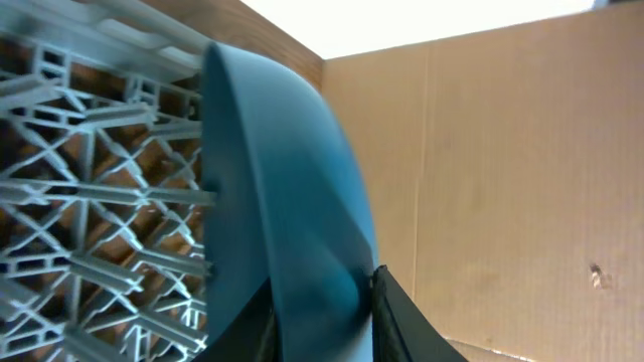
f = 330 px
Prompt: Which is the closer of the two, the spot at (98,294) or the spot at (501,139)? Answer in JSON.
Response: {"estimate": "spot at (98,294)"}

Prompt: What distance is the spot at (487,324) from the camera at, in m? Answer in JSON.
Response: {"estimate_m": 0.409}

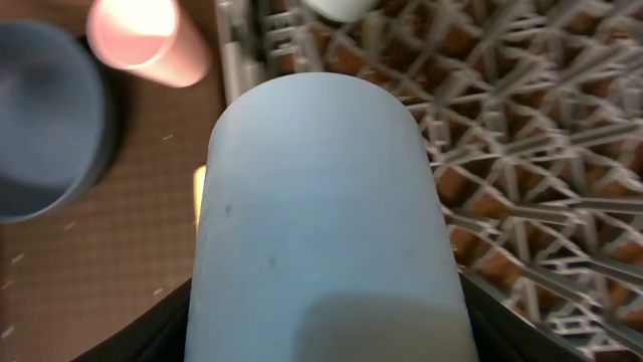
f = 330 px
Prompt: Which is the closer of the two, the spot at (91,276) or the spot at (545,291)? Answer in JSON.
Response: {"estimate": "spot at (545,291)"}

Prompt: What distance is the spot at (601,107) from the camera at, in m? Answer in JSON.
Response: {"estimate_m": 0.272}

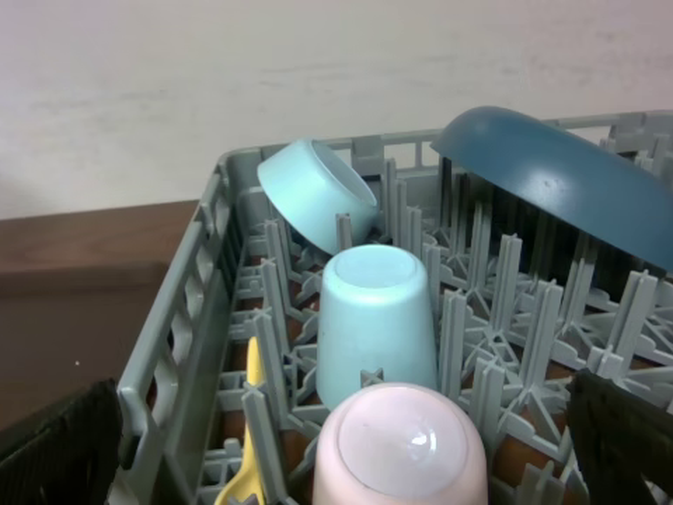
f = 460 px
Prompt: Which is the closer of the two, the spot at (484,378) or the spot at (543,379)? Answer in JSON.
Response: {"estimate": "spot at (484,378)"}

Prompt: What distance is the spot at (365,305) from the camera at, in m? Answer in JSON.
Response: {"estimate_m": 0.226}

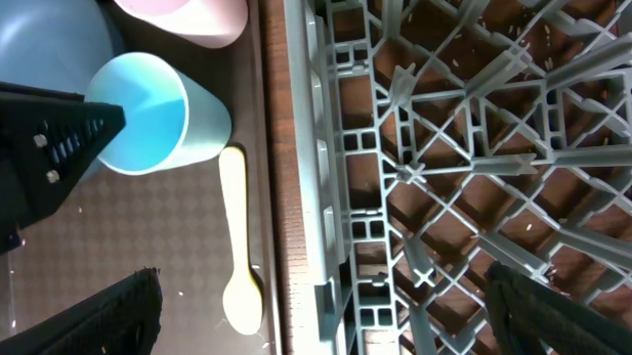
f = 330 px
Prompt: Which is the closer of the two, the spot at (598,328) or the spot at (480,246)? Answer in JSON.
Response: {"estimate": "spot at (598,328)"}

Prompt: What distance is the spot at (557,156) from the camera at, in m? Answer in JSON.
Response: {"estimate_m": 0.221}

